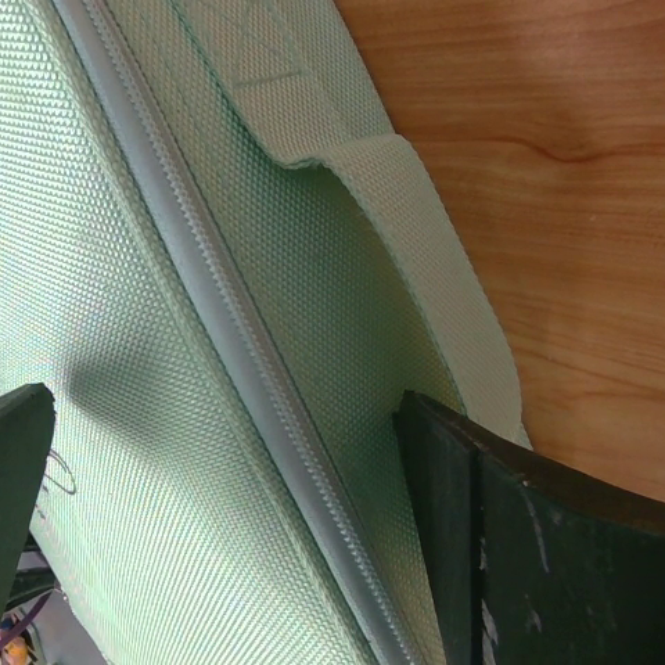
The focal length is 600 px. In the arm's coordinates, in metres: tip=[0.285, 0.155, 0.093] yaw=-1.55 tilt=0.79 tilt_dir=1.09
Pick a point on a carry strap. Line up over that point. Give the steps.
Carry strap: pixel (290, 117)
Going straight down, the gripper lands at: (222, 401)
Error right in the picture ≈ 0.002 m
Error up in the picture ≈ 0.065 m
Picture right, in the arm's axes = (cos(yaw), sin(yaw)) = (cos(-1.55), sin(-1.55)) = (0.021, -1.000)
Picture up, in the arm's axes = (-sin(yaw), cos(yaw)) = (1.000, 0.021)
Move = error right * picture right + error up * picture up = 0.002 * (0.021, -1.000) + 0.065 * (1.000, 0.021) = (0.065, -0.001) m
New position = tip + move = (0.285, 0.155) + (0.065, -0.001) = (0.350, 0.154) m
Distance to move = sqrt(0.065^2 + (-0.001)^2) = 0.065 m
Already lined up (within 0.02 m)? 0.065 >= 0.02, so no
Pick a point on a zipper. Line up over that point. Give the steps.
Zipper: pixel (220, 298)
Going straight down, the gripper lands at: (222, 401)
Error right in the picture ≈ 0.013 m
Error up in the picture ≈ 0.038 m
Picture right, in the arm's axes = (cos(yaw), sin(yaw)) = (cos(-1.55), sin(-1.55)) = (0.021, -1.000)
Picture up, in the arm's axes = (-sin(yaw), cos(yaw)) = (1.000, 0.021)
Move = error right * picture right + error up * picture up = 0.013 * (0.021, -1.000) + 0.038 * (1.000, 0.021) = (0.038, -0.012) m
New position = tip + move = (0.285, 0.155) + (0.038, -0.012) = (0.323, 0.143) m
Distance to move = sqrt(0.038^2 + (-0.012)^2) = 0.040 m
Already lined up (within 0.02 m)? 0.040 >= 0.02, so no
